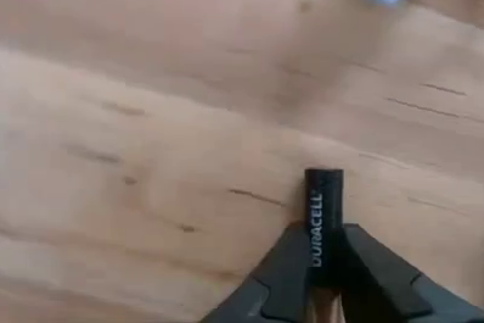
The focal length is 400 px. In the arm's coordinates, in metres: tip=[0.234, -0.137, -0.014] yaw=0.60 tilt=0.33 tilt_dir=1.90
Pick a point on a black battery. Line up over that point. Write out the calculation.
Black battery: pixel (322, 209)
Going straight down, the gripper lands at: (326, 242)
Offset right in the image ~ -0.003 m
Offset up in the image ~ 0.010 m
Image right, in the arm's axes = (cos(yaw), sin(yaw)) = (cos(0.60), sin(0.60)) = (0.825, 0.565)
Image up, in the arm's axes = (-sin(yaw), cos(yaw)) = (-0.565, 0.825)
Move = offset right * image right + offset up * image up = -0.003 * (0.825, 0.565) + 0.010 * (-0.565, 0.825) = (-0.008, 0.007) m
New position = tip + move = (0.234, -0.137) + (-0.008, 0.007) = (0.226, -0.130) m
Length of the move = sqrt((-0.008)**2 + 0.007**2) = 0.011 m
Lined up before moving (within 0.02 m)? 0.011 < 0.02, so yes
